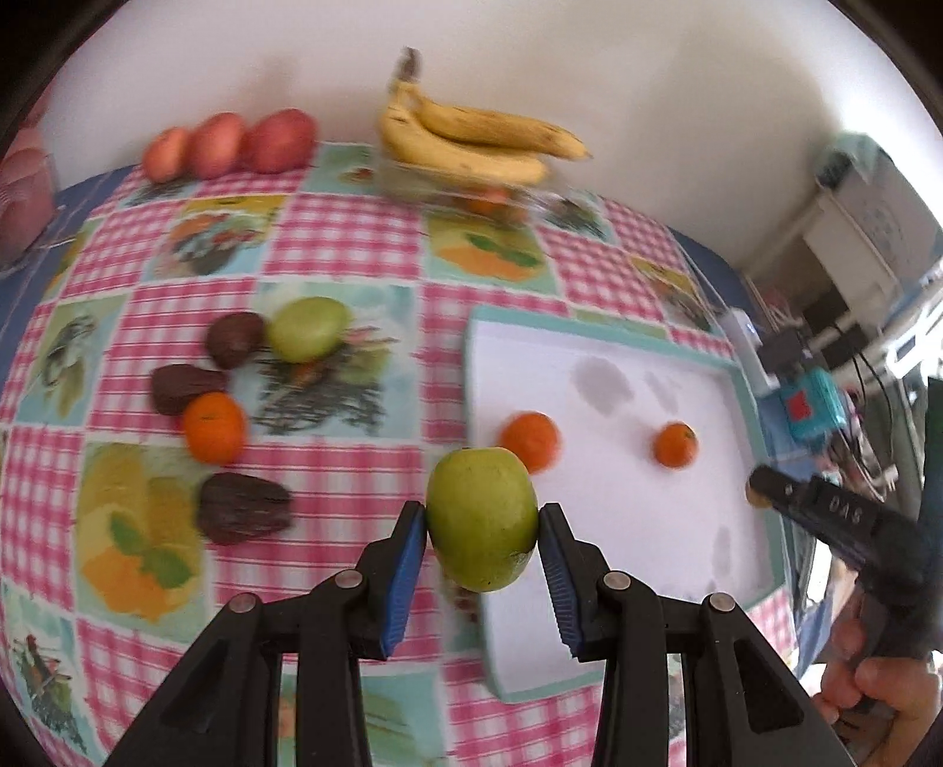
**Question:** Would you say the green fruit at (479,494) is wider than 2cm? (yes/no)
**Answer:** Yes.

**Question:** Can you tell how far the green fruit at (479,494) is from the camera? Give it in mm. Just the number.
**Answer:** 98

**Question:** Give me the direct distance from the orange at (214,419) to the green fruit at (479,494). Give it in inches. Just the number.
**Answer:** 5.2

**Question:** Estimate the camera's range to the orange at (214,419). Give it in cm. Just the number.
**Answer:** 13.8

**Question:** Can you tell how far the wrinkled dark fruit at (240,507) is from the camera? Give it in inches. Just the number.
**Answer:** 5.1

